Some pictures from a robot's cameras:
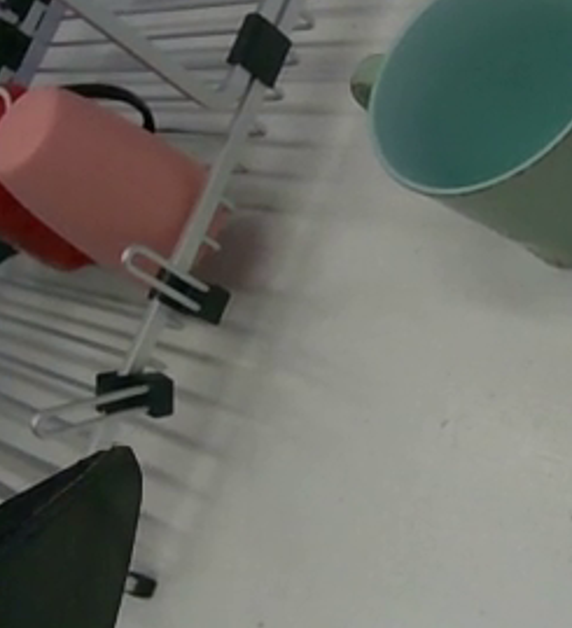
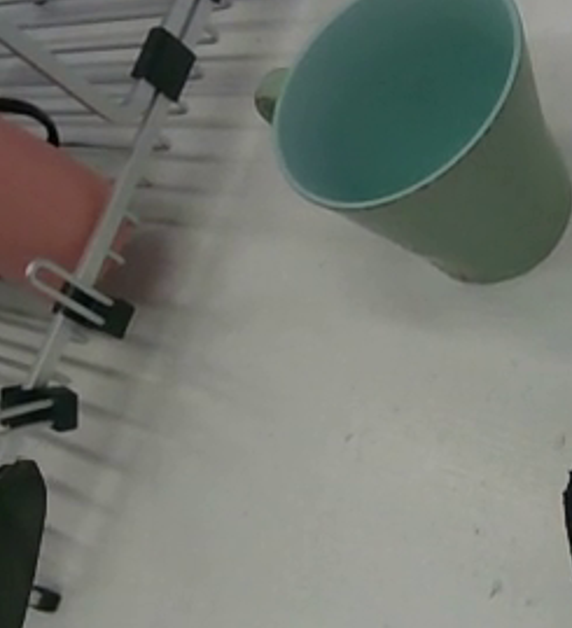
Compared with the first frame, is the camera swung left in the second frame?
no
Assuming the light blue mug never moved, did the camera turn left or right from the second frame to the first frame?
left
